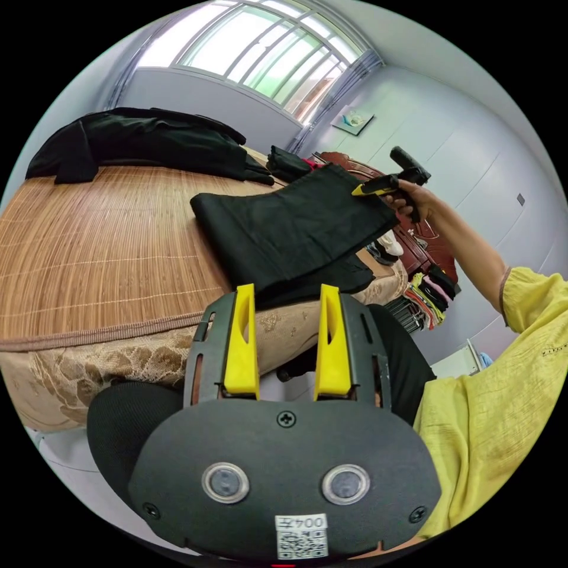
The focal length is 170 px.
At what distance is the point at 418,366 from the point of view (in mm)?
374

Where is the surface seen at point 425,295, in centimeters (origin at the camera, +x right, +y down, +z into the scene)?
(126.9, 5.4, 121.1)

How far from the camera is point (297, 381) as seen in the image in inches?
39.89

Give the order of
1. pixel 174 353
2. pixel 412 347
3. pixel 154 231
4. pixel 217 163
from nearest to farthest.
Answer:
pixel 174 353, pixel 154 231, pixel 412 347, pixel 217 163

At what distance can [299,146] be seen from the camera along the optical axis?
2377mm

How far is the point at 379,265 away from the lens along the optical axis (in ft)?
3.939

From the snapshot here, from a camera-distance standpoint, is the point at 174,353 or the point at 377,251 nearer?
the point at 174,353

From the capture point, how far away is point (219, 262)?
1.083ft

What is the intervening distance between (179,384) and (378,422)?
270 millimetres

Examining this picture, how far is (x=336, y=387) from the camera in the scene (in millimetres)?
61

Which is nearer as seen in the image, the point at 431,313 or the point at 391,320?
the point at 391,320

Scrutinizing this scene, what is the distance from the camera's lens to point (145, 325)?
0.592ft

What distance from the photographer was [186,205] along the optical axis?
378 mm

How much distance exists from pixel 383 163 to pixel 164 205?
2700 mm

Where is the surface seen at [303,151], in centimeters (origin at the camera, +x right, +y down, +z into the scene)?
(35.1, -262.2, 255.2)

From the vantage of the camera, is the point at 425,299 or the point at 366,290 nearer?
the point at 366,290

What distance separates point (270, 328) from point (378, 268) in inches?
43.54

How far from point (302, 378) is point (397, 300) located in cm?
117.7

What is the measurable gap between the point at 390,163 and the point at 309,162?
1.382 m

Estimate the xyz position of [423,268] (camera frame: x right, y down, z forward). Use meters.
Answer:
(1.480, -0.228, 1.432)

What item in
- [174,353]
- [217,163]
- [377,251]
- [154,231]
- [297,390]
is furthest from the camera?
[377,251]

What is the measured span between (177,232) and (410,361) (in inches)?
27.78

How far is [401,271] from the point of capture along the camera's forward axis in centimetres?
145.1
